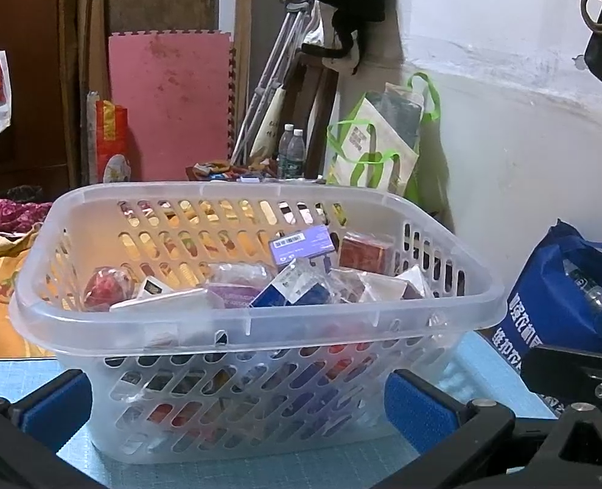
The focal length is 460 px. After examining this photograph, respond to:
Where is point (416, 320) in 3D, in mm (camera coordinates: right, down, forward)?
(61, 39, 230)

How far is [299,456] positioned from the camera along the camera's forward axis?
0.283m

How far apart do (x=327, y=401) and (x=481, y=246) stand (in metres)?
0.820

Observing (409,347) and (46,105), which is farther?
(46,105)

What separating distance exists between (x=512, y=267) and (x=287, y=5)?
1.488m

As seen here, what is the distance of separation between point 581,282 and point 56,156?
229.8 centimetres

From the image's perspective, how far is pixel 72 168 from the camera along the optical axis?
7.125ft

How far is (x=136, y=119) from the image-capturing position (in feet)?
8.295

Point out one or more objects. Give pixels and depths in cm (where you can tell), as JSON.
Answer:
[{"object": "red box", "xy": [365, 253], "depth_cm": 38.1}, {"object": "purple box", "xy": [301, 245]}, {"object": "translucent plastic basket", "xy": [249, 320], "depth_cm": 20.0}]

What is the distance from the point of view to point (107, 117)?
225.7cm

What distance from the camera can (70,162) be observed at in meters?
2.148

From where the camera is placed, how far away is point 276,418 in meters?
0.259

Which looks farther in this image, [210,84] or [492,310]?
[210,84]

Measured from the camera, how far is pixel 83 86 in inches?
86.89

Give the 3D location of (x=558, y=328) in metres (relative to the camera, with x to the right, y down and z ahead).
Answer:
(0.392, 0.117, 0.595)

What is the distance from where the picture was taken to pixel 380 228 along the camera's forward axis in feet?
1.321

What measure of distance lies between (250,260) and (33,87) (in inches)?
84.01

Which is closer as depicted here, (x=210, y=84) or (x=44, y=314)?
(x=44, y=314)
